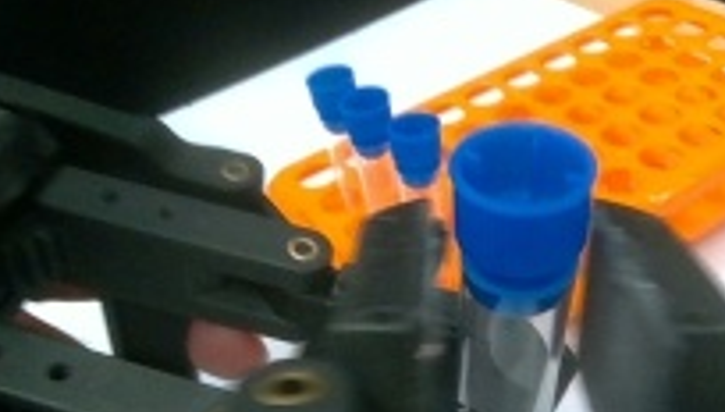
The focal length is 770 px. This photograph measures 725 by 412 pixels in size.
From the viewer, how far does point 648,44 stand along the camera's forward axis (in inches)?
14.88

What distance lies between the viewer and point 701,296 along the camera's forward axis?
0.07m

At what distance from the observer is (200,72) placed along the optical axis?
113.5cm

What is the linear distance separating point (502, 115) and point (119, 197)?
0.805ft

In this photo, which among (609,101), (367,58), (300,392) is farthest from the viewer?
(367,58)

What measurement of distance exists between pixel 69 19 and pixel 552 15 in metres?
0.68

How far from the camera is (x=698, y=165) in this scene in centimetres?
29.3

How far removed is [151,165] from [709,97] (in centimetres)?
27.4

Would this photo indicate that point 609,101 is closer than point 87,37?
Yes

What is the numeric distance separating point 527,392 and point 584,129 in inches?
9.98

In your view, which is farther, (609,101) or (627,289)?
(609,101)

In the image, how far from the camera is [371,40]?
1.734ft

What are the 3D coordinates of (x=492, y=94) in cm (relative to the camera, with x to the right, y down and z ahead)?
(6.4, -5.4, 37.4)

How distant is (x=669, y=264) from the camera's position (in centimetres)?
7.8

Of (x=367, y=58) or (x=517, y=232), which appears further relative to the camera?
(x=367, y=58)

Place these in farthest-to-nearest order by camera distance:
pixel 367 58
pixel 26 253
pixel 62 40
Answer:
pixel 62 40, pixel 367 58, pixel 26 253

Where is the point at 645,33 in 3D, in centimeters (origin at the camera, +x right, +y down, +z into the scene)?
(14.3, -8.7, 38.1)

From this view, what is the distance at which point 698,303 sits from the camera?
0.07m

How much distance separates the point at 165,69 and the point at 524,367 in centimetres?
107.0

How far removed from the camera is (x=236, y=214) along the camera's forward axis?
13.1 cm

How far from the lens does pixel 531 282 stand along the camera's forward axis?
7.5 centimetres

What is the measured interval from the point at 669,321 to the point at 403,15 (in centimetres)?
50.0

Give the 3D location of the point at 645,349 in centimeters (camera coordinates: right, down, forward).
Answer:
(2.8, 1.4, 7.3)
